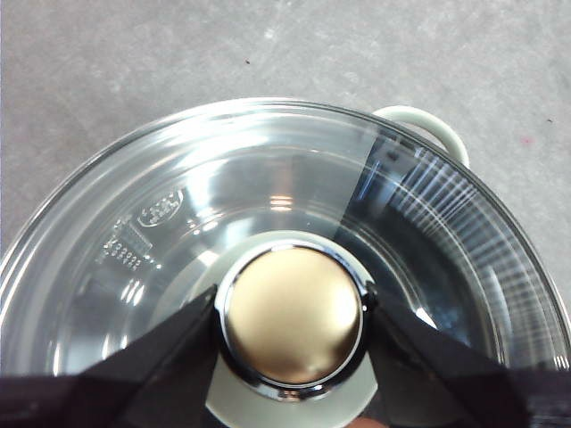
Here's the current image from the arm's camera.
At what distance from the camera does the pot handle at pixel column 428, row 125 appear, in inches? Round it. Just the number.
10
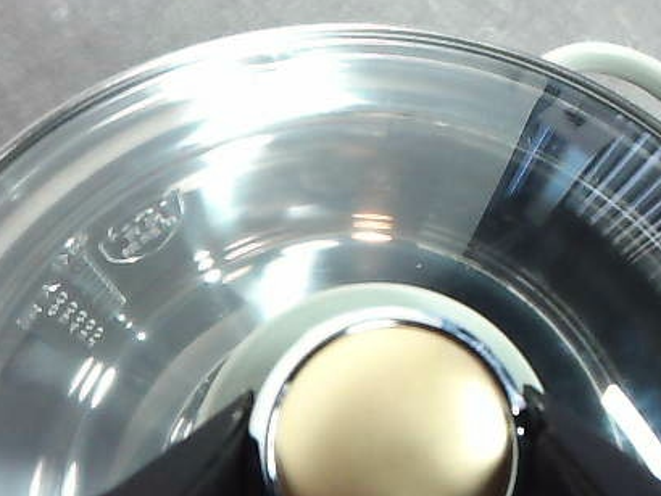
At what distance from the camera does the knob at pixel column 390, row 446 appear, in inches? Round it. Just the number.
4
